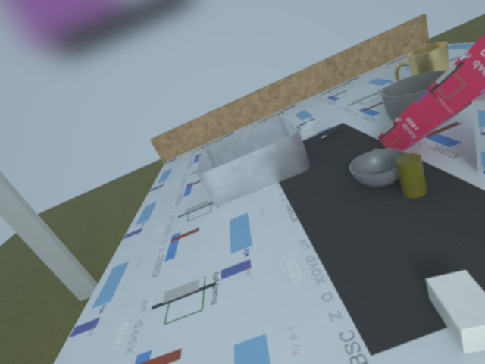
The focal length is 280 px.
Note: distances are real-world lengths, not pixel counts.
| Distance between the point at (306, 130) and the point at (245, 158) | 0.247 m |
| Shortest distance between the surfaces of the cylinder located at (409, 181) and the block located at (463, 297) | 0.148 m |
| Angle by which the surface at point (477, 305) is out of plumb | 90° |
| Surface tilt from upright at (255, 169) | 0° |
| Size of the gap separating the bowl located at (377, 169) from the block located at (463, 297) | 0.174 m |
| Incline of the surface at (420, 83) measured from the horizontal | 87° |
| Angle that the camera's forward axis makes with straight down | 67° |
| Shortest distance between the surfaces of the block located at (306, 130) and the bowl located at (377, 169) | 0.266 m |
